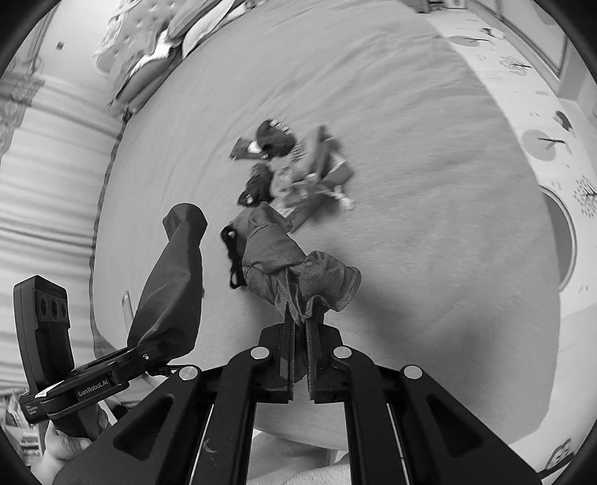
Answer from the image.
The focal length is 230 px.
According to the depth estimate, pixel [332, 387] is 6.6 centimetres from the camera.
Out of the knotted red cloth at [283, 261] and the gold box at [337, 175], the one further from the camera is the gold box.
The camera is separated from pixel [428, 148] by 24.5 centimetres.
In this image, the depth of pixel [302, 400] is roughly 27.8 centimetres.
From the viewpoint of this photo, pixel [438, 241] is 22.9 centimetres away.
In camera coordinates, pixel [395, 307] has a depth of 24.3 centimetres.
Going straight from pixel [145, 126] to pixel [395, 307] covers 132.1 centimetres.
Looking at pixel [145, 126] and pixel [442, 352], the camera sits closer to pixel [442, 352].
